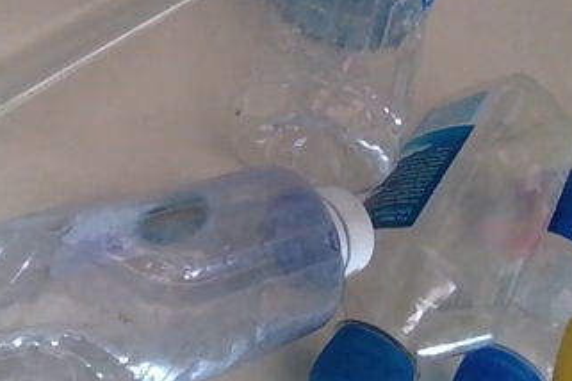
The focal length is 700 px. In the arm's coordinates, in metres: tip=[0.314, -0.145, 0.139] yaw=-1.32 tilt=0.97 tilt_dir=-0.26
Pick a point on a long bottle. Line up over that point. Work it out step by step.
Long bottle: pixel (4, 337)
Going straight down, the gripper lands at: (9, 357)
Gap right in the image ≈ -0.002 m
Gap up in the image ≈ 0.005 m
Image right, in the arm's axes = (cos(yaw), sin(yaw)) = (cos(-1.32), sin(-1.32)) = (0.248, -0.969)
Image up, in the arm's axes = (-sin(yaw), cos(yaw)) = (0.969, 0.248)
Move = gap right × image right + gap up × image up = -0.002 × (0.248, -0.969) + 0.005 × (0.969, 0.248) = (0.004, 0.003) m
Goal = tip + move = (0.314, -0.145) + (0.004, 0.003) = (0.318, -0.142) m
Distance to move = √(0.004² + 0.003²) = 0.005 m
Already lined up (within 0.02 m)? 0.005 < 0.02, so yes
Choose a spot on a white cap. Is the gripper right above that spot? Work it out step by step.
White cap: pixel (353, 221)
Going straight down, the gripper lands at: (9, 357)
Gap right in the image ≈ 0.116 m
Gap up in the image ≈ 0.042 m
Image right, in the arm's axes = (cos(yaw), sin(yaw)) = (cos(-1.32), sin(-1.32)) = (0.248, -0.969)
Image up, in the arm's axes = (-sin(yaw), cos(yaw)) = (0.969, 0.248)
Move = gap right × image right + gap up × image up = 0.116 × (0.248, -0.969) + 0.042 × (0.969, 0.248) = (0.069, -0.102) m
Goal = tip + move = (0.314, -0.145) + (0.069, -0.102) = (0.383, -0.247) m
Distance to move = √(0.069² + (-0.102)²) = 0.123 m
Lined up (within 0.02 m)? 0.123 ≥ 0.02, so no
